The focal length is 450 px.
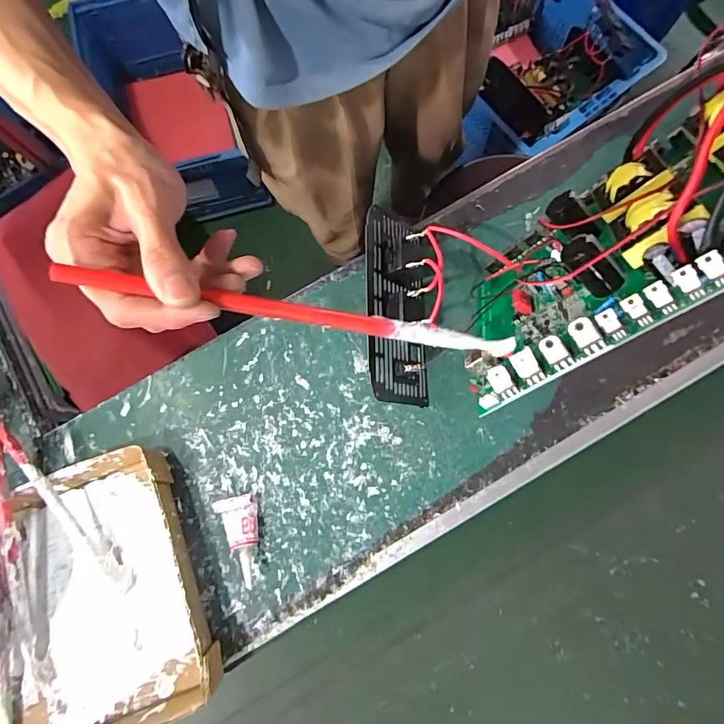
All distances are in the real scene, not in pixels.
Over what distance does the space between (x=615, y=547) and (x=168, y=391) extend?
0.46m

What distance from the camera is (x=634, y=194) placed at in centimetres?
31.2

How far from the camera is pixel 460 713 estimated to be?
40.8 centimetres

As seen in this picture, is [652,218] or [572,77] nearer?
[652,218]

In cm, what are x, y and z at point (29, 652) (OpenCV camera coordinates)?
(-29.9, 26.2, 40.7)

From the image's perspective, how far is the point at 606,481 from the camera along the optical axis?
443 mm

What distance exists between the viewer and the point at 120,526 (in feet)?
1.45

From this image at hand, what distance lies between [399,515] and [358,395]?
4.84 inches

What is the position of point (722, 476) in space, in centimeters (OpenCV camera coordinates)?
(35.1, 11.1, 44.1)

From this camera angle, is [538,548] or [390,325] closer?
[390,325]

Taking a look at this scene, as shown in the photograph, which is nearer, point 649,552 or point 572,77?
point 649,552

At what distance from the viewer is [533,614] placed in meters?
0.42

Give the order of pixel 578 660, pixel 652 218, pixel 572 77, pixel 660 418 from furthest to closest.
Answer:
pixel 572 77 > pixel 660 418 > pixel 578 660 > pixel 652 218

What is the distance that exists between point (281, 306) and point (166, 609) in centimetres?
33.8

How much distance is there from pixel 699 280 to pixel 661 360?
24.2 centimetres

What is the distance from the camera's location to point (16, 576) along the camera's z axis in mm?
407

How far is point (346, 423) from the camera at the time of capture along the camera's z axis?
45.7cm

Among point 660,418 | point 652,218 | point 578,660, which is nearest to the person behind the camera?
point 652,218

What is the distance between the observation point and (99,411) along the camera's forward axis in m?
0.47

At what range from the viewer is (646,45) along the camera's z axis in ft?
3.27

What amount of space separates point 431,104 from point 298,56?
208mm

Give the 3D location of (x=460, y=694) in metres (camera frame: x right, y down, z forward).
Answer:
(0.089, 0.302, 0.411)

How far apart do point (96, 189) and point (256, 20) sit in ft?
0.72
